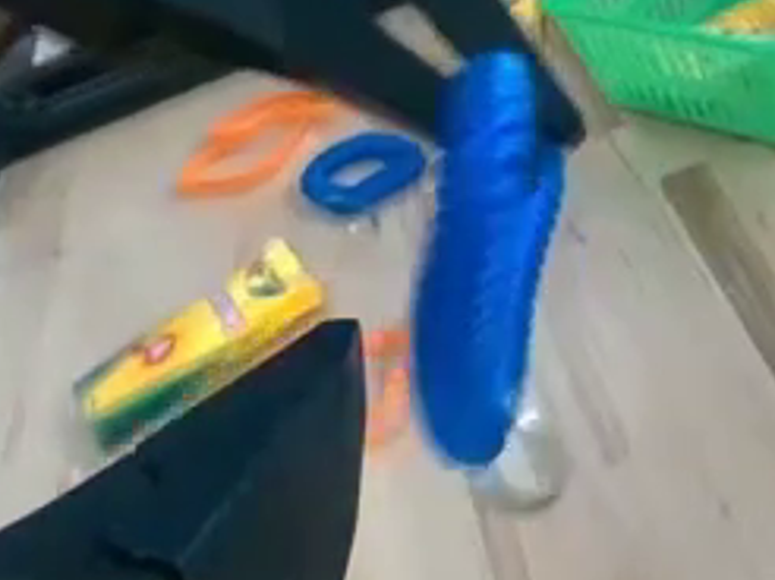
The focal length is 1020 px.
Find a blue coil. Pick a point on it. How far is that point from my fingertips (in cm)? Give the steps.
Where the fingertips would meet: pixel (606, 352), depth ~ 10.9 cm
Blue coil: pixel (502, 162), depth ~ 11.8 cm
Ahead = object depth - fingertip depth = 11.8 - 10.9 = 0.9 cm
Right of the fingertips ~ -1.1 cm
Down from the fingertips ~ -2.0 cm
Total distance = sqrt(ahead**2 + right**2 + down**2) = sqrt(0.9**2 + (-1.1)**2 + (-2.0)**2) = 2.5 cm
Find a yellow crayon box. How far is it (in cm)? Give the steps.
Pixel: (187, 357)
Opposite edges: (90, 428), (307, 272)
Span in pixels = sqrt((307 - 90)**2 + (428 - 272)**2) = 267 px
Real span ~ 9.5 cm
Depth = focal length * real span / span in pixels = 1020 * 9.5 / 267 = 36.3 cm
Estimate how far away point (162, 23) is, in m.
0.14
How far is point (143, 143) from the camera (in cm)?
53.9
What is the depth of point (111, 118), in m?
0.57
